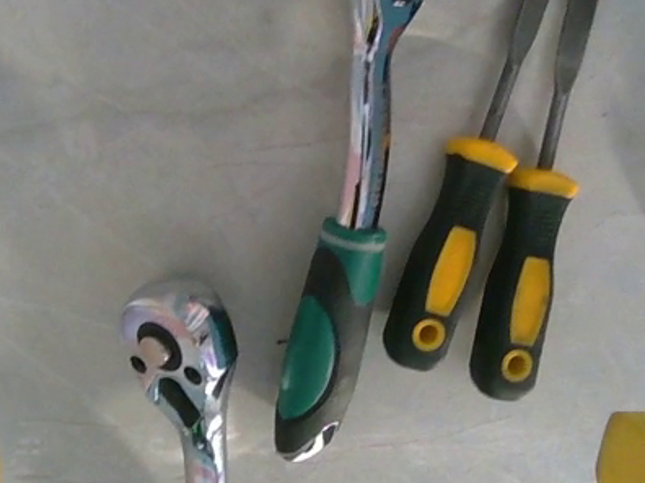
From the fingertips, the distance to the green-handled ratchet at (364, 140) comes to 8.0 cm.
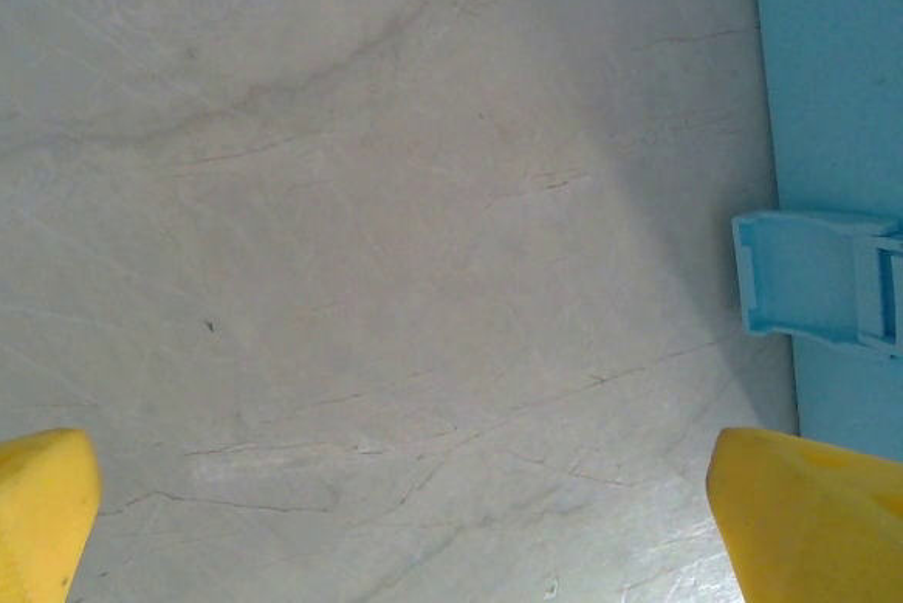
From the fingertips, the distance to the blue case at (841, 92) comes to 18.7 cm.
